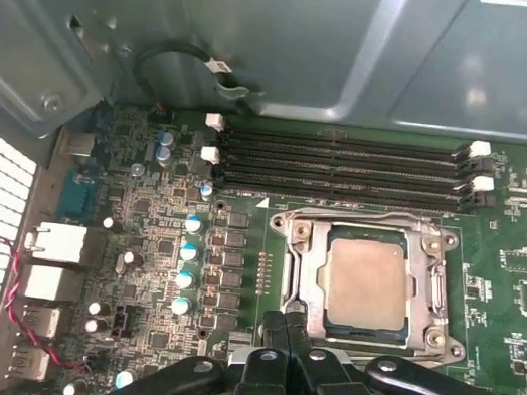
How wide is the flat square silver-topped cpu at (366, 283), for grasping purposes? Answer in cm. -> 4.2cm
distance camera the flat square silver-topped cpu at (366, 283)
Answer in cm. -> 20.0cm
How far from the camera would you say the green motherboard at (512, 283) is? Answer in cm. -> 21.0cm
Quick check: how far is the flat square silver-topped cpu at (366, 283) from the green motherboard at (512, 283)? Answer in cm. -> 8.1cm
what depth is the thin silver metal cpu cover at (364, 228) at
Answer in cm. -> 21.6cm
